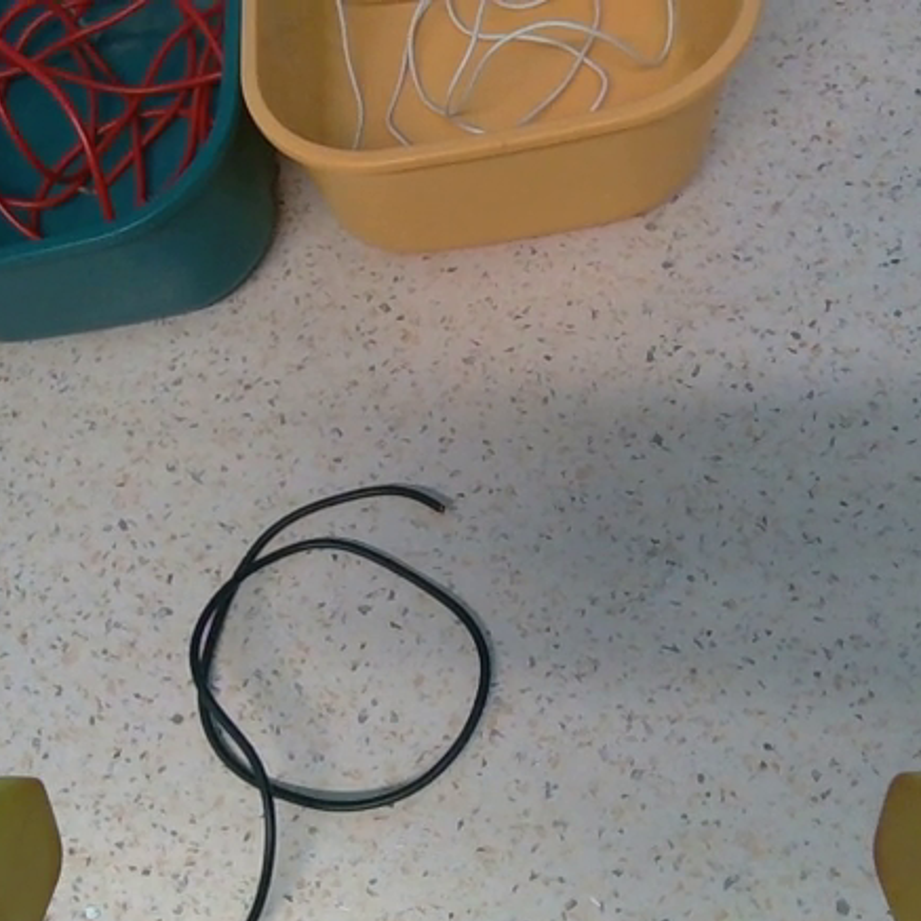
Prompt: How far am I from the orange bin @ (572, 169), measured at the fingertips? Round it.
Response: 9 in.

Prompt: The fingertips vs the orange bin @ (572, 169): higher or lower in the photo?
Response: Lower.

